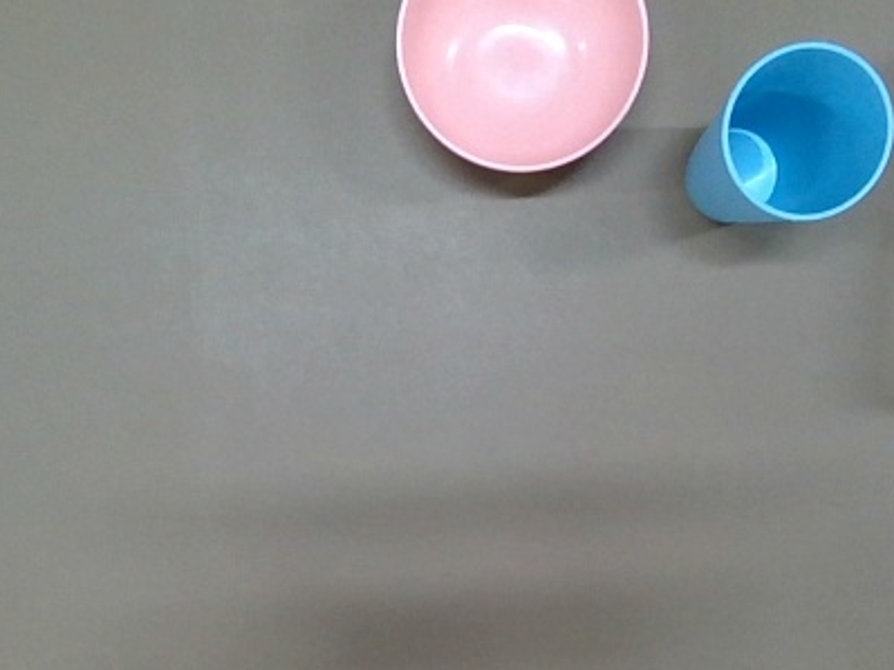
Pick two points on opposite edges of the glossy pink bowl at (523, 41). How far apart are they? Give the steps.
Actual size ≈ 13.4 cm
Edge pixels: (397, 49), (648, 49)
Size in pixels = 648 - 397 = 251 px
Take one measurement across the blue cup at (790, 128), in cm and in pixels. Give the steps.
Actual size ≈ 9.4 cm
Edge pixels: (790, 45), (790, 220)
Size in pixels = 220 - 45 = 175 px
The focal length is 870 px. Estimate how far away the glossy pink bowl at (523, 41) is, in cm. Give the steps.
Distance from the camera = focal length * actual size / size in pixels = 870 * 13.4 / 251 = 46.4 cm
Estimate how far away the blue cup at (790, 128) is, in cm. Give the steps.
Distance from the camera = focal length * actual size / size in pixels = 870 * 9.4 / 175 = 46.7 cm
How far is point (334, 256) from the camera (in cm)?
53.0
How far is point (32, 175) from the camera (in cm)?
52.6
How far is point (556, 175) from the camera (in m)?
0.521
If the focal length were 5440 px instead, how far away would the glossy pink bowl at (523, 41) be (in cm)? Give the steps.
Distance from the camera = focal length * actual size / size in pixels = 5440 * 13.4 / 251 = 290.4 cm
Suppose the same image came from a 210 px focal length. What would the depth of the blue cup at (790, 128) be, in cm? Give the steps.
Distance from the camera = focal length * actual size / size in pixels = 210 * 9.4 / 175 = 11.3 cm
